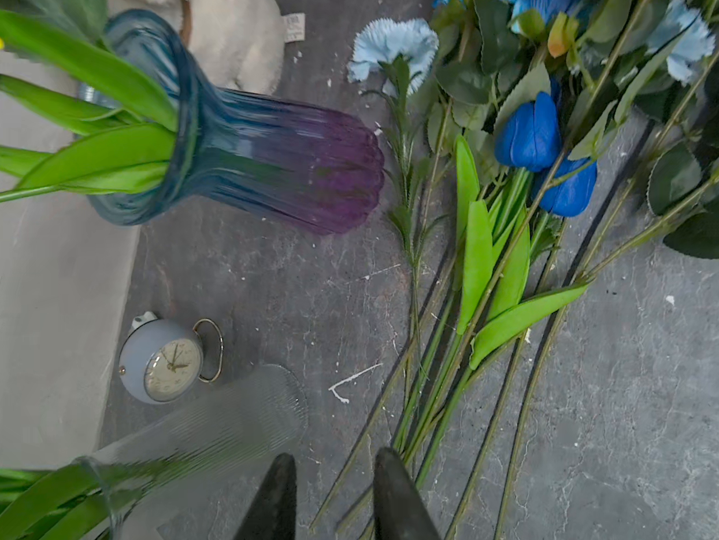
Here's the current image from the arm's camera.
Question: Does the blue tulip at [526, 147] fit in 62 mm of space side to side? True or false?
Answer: True.

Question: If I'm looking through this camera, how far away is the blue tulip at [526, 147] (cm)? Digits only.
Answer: 24.2

